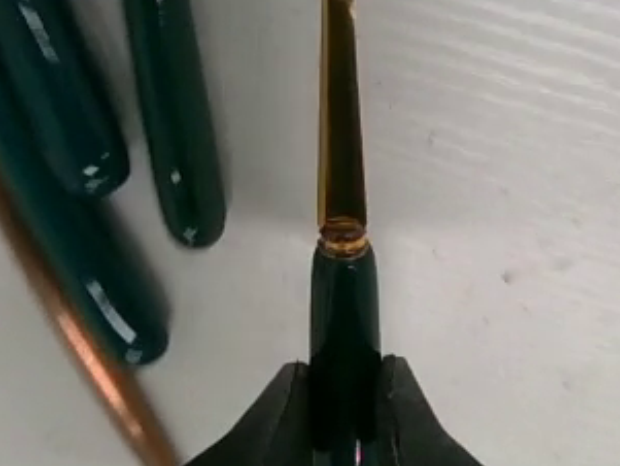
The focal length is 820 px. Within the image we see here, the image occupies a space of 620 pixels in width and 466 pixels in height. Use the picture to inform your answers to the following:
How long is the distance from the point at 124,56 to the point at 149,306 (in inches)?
2.15

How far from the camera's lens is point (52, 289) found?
0.189m

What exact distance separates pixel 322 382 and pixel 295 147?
60 mm

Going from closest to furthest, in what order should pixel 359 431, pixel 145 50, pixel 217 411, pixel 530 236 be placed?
pixel 359 431, pixel 145 50, pixel 530 236, pixel 217 411

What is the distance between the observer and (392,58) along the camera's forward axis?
0.537 feet

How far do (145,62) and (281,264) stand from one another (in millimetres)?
54

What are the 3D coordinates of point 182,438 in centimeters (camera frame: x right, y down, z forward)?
(-3.2, 5.3, 20.9)

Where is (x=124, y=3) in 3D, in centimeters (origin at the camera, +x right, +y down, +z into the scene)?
(-3.4, -4.3, 15.6)

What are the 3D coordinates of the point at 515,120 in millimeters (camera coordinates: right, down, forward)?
(43, -23, 167)

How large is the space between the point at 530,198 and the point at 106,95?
0.090 metres

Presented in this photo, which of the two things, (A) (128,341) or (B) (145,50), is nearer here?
(B) (145,50)

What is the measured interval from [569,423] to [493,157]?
0.075 metres

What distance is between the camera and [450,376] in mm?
196

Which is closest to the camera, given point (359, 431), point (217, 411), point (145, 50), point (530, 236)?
point (359, 431)

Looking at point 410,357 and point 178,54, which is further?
point 410,357

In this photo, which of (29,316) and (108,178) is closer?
(108,178)

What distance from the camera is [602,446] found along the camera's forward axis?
0.662 feet

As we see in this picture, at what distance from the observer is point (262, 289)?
18.9cm

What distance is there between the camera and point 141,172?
17.8cm

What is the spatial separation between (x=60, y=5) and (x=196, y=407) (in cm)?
9.9

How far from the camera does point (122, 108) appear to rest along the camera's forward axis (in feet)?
0.558

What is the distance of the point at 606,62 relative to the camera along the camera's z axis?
161 millimetres

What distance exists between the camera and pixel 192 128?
16.6 centimetres
